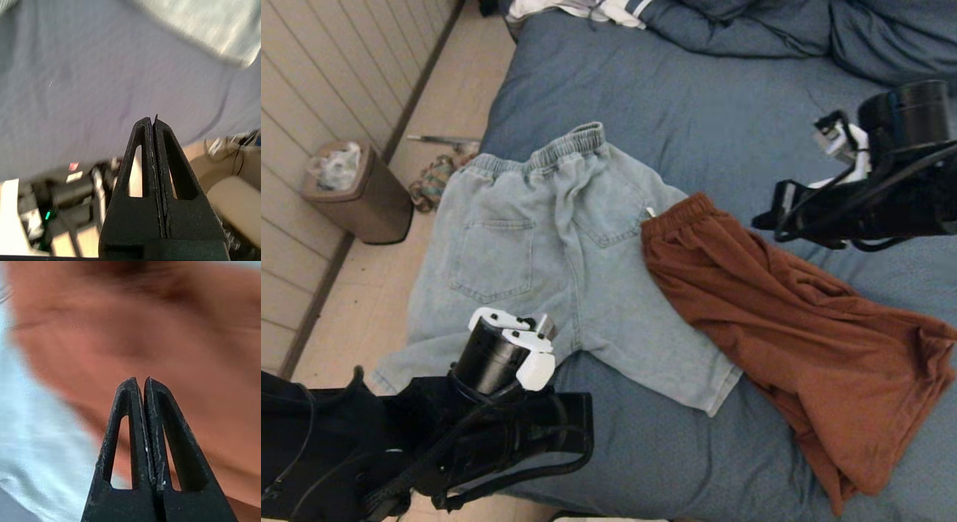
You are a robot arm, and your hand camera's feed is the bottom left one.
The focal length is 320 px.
In this image, is the spot at (9, 337) over 13 centimetres away from the camera? Return a boolean.

true

At what distance from the camera does the spot at (80, 439) appear, in cm? A rough figure will do. Spell it out.

twenty-nine centimetres

Estimate the distance between the camera and the spot at (64, 403). (Unit: cm) A rough figure will do. Spell it out.

twenty-nine centimetres

Say the depth of the spot at (232, 277). (Unit: cm) A rough figure will do. Spell it out.

twenty-one centimetres

From where this photo was taken, how far away is the spot at (32, 381), in cm? A rough figure will do. Spell it out.

thirty centimetres

Is distance camera to the spot at (77, 514) smaller than 73 centimetres? Return a boolean.

true

